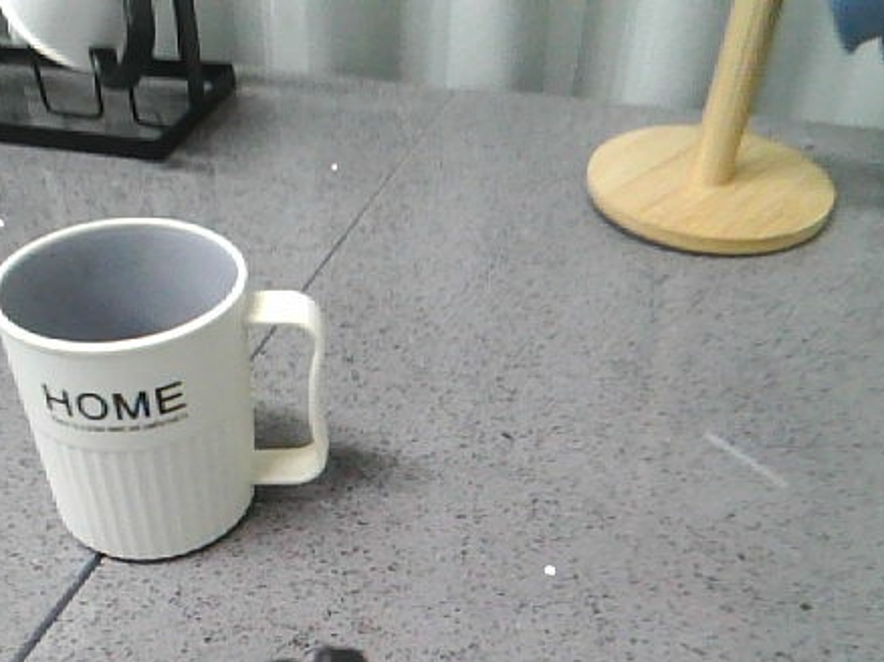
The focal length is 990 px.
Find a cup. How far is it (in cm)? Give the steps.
Location: (124, 317)
Edges: (122, 219), (229, 528)
Size in pixels = sqrt((229 - 122)^2 + (528 - 219)^2) = 327 px
True size ≈ 11.5 cm
Depth = focal length * true size / size in pixels = 990 * 11.5 / 327 = 34.8 cm
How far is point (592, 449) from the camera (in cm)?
39.7
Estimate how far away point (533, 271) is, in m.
0.50
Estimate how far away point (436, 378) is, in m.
0.43
